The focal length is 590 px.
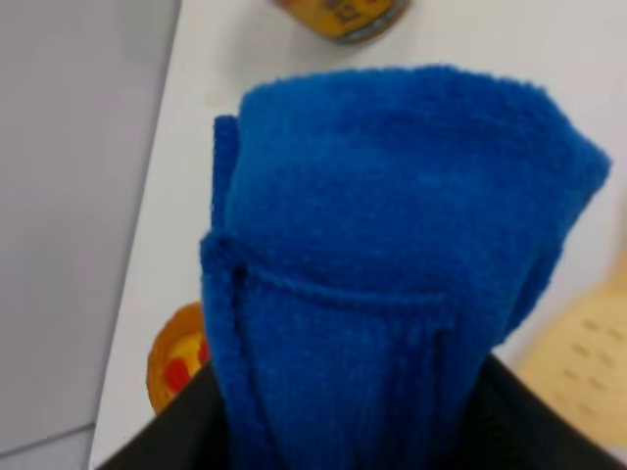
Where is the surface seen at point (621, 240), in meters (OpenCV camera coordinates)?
(0.113, 0.003, 0.219)

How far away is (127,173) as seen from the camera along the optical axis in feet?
1.309

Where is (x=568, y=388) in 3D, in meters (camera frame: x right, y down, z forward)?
(0.091, 0.056, 0.214)

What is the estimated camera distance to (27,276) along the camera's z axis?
362 mm

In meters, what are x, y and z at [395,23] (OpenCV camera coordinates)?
(0.038, -0.095, 0.276)

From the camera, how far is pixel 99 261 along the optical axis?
1.285 ft

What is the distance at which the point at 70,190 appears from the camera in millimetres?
373

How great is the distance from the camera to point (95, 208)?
0.385m

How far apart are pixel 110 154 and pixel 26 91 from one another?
6.0 cm

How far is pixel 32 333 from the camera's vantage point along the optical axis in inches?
14.45

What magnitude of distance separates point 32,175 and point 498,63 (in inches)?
10.63

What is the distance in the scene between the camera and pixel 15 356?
36.2 centimetres

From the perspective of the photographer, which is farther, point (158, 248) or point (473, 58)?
point (158, 248)

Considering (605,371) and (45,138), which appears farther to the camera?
(45,138)

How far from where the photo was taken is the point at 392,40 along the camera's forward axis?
276 mm

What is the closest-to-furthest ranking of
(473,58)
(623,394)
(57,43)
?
(623,394)
(473,58)
(57,43)

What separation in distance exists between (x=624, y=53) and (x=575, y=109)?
25 millimetres

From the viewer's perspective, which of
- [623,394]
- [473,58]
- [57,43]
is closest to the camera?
[623,394]

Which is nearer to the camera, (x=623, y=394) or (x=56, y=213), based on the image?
(x=623, y=394)

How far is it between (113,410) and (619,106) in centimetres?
32.4

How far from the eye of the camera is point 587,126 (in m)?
0.226
